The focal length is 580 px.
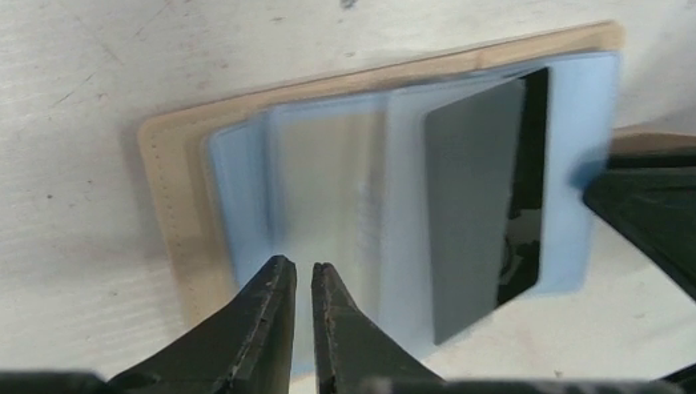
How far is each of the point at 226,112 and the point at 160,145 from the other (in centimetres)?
2.0

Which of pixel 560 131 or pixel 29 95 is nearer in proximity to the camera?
pixel 29 95

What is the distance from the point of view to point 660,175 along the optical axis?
0.607ft

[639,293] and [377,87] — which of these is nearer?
[377,87]

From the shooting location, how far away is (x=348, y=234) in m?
0.19

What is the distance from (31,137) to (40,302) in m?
0.05

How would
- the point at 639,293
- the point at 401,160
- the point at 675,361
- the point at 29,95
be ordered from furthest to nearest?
1. the point at 675,361
2. the point at 639,293
3. the point at 401,160
4. the point at 29,95

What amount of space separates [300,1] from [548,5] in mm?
82

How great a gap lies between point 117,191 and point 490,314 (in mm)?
141

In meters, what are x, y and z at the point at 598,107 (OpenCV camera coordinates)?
(0.084, -0.030, 0.199)

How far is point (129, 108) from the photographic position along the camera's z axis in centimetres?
14.3

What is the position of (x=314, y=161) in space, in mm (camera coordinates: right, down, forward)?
(-10, -10, 169)

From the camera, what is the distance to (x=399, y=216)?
0.19m

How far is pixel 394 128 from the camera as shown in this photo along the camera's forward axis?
17.4 cm

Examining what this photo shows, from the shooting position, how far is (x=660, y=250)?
192mm

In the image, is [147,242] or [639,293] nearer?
[147,242]

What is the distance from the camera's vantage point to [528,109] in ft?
0.62

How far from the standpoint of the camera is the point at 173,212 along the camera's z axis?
160 mm

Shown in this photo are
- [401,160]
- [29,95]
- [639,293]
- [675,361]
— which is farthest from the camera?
[675,361]

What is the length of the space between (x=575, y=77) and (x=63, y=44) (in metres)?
0.15

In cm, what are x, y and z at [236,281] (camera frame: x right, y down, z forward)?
(-3.5, 2.7, 17.9)

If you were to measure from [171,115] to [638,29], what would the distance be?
15.9cm

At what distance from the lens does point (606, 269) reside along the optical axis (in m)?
0.26
